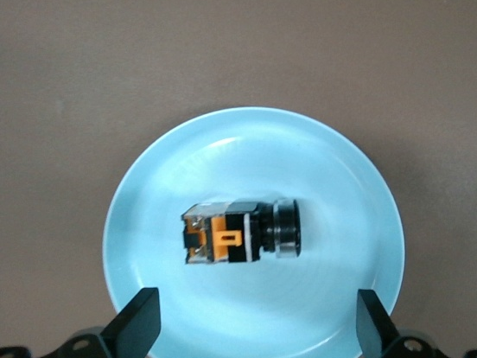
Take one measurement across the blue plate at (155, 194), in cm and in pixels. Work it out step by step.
True size ≈ 18.4 cm
Edges: (103, 246), (403, 246)
Size in the image = 403 - 103 = 300 px
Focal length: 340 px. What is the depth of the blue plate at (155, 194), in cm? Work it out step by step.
Distance from the camera = focal length × true size / size in the image = 340 × 18.4 / 300 = 20.9 cm
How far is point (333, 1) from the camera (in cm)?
20.6
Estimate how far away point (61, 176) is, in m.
0.218
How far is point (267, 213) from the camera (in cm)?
19.7
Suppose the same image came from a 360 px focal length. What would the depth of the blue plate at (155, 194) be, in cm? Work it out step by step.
Distance from the camera = focal length × true size / size in the image = 360 × 18.4 / 300 = 22.1 cm
